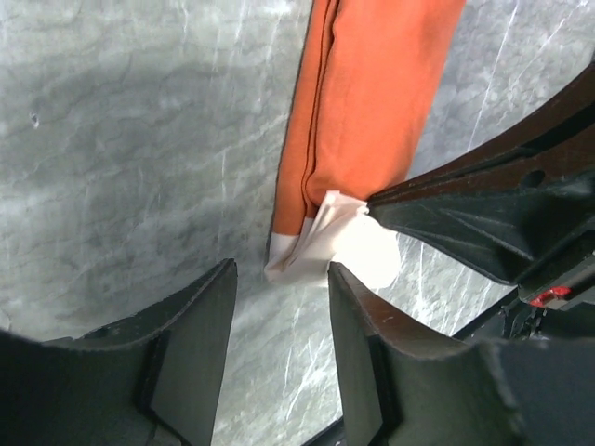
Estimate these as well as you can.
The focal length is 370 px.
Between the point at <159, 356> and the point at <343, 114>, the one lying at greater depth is the point at <343, 114>.
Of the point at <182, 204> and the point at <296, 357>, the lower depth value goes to the point at <182, 204>.
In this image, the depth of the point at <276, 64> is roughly 15 cm.
